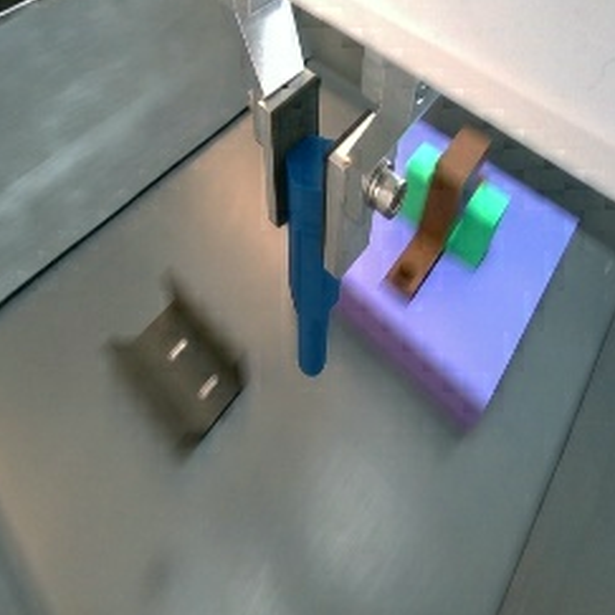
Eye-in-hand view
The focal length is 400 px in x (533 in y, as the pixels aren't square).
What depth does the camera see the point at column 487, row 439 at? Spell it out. forty centimetres
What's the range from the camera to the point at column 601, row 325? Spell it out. forty-seven centimetres
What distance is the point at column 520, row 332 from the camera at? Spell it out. thirty-nine centimetres
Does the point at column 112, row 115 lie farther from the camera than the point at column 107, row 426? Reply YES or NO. YES
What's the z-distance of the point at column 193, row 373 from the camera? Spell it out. forty-two centimetres
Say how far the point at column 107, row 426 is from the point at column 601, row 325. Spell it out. fifty-five centimetres
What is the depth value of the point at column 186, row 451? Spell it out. thirty-eight centimetres
